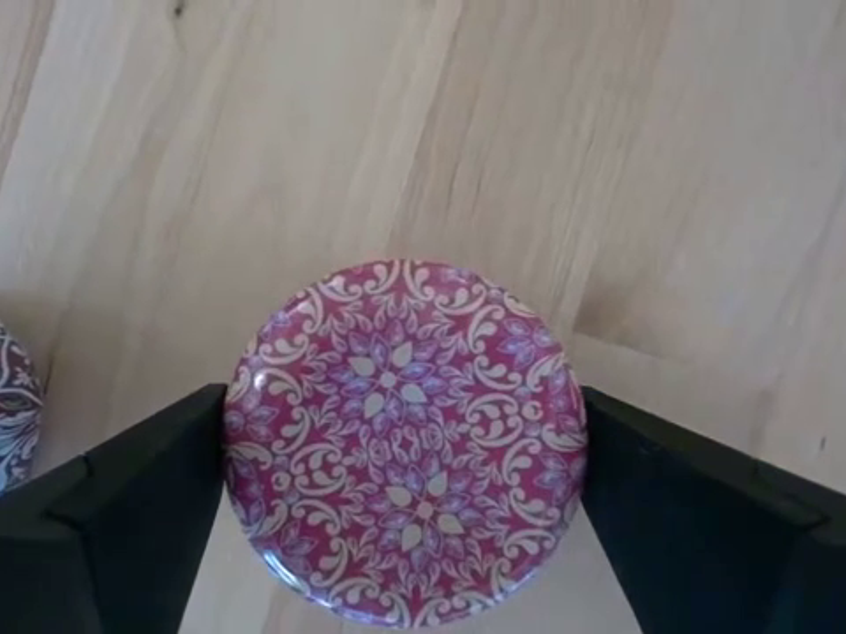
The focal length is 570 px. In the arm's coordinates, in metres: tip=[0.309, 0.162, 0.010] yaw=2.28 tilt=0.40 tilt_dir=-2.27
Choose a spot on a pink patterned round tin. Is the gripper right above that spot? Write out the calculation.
Pink patterned round tin: at (402, 439)
Going straight down, the gripper lands at: (405, 411)
Offset right in the image ≈ -0.001 m
Offset up in the image ≈ -0.002 m
Image right, in the arm's axes = (cos(yaw), sin(yaw)) = (cos(2.28), sin(2.28)) = (-0.651, 0.759)
Image up, in the arm's axes = (-sin(yaw), cos(yaw)) = (-0.759, -0.651)
Move = offset right × image right + offset up × image up = -0.001 × (-0.651, 0.759) + (-0.002) × (-0.759, -0.651) = (0.002, 0.001) m
New position = tip + move = (0.309, 0.162) + (0.002, 0.001) = (0.311, 0.163) m
Length of the move = √(0.002² + 0.001²) = 0.002 m
Lined up (within 0.02 m)? 0.002 < 0.02, so yes
